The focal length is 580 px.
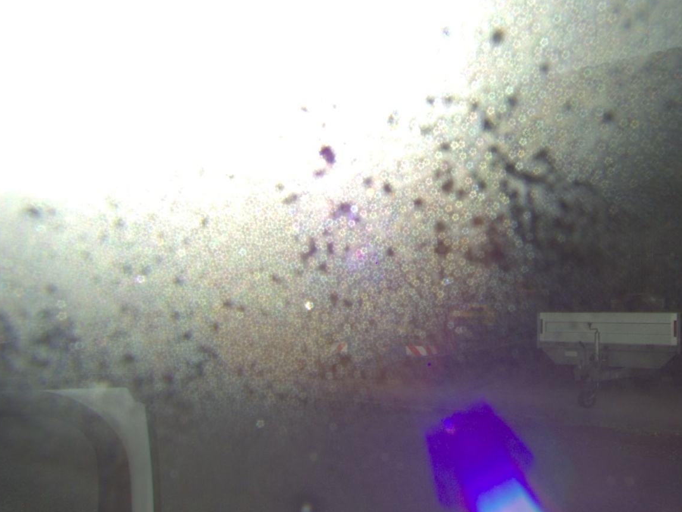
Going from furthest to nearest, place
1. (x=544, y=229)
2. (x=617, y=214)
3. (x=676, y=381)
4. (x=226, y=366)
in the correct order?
(x=544, y=229) > (x=617, y=214) > (x=226, y=366) > (x=676, y=381)

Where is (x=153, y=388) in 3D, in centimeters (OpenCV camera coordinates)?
(-307, 211, 981)

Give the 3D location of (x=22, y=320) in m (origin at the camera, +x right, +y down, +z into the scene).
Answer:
(-8.75, 1.75, 16.99)

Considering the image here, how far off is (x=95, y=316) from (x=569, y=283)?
14.5 m

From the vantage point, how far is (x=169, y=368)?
9892 mm

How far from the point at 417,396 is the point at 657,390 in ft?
12.1

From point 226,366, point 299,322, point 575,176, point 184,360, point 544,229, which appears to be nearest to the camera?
point 299,322

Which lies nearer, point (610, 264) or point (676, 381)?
point (676, 381)

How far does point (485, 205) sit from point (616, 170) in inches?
195

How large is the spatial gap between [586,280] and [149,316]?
13842 mm

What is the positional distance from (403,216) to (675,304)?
1010 centimetres

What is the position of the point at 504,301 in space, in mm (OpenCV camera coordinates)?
(3132, 828, 10902)

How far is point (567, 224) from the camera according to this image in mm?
20440

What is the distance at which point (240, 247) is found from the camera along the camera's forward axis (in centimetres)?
2543

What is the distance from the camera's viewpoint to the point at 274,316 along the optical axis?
10985 mm

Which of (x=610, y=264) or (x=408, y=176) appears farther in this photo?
(x=610, y=264)

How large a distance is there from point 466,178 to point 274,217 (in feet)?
30.6

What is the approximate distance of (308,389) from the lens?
9.09m

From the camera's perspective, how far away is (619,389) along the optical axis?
27.5ft

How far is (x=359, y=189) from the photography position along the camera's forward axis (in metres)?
18.8

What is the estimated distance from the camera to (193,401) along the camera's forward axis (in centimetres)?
858

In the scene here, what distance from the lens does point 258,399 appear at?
8.61 m

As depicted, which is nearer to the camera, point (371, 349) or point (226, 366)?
point (371, 349)
